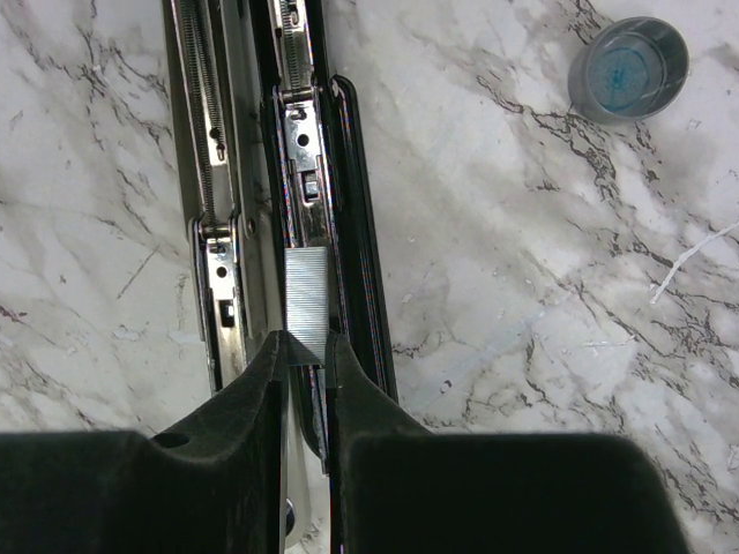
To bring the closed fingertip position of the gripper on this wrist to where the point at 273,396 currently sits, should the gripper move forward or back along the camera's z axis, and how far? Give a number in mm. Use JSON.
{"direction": "back", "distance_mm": 54}

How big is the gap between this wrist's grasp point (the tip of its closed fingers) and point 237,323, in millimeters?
49

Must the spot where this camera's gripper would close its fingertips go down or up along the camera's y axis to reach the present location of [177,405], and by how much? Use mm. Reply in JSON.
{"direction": "down", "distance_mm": 39}

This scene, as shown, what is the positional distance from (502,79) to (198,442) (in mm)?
168

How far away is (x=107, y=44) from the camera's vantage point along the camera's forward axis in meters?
0.194

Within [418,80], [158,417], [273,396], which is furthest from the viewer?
[158,417]

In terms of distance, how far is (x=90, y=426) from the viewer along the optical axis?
0.226 m

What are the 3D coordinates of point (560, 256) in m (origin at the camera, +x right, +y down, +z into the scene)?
(0.072, -0.008, 0.197)

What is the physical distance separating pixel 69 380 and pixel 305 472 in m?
0.118

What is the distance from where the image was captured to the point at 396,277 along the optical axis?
0.203m

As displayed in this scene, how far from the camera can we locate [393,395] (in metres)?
0.208

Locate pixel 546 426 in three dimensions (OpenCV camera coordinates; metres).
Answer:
(0.072, 0.061, 0.209)

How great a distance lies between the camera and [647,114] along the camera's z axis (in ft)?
0.565

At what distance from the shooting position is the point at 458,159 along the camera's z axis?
193 millimetres

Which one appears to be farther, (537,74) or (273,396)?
(537,74)

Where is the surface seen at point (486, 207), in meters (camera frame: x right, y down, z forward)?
(0.044, -0.027, 0.196)

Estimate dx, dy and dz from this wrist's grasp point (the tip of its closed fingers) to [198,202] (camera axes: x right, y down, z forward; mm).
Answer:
(-46, -47, 31)

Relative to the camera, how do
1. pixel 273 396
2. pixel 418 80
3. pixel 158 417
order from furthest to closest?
pixel 158 417 → pixel 418 80 → pixel 273 396

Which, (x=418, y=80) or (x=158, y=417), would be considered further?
(x=158, y=417)

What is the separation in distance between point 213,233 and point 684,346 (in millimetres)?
183

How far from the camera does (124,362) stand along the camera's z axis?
0.219 meters

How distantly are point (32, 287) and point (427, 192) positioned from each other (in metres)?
0.180

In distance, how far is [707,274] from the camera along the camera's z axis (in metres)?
0.195

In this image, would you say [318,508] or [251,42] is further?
[318,508]

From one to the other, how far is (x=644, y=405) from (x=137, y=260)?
0.711ft

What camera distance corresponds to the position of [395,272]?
0.203 metres

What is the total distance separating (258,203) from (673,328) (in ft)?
0.540
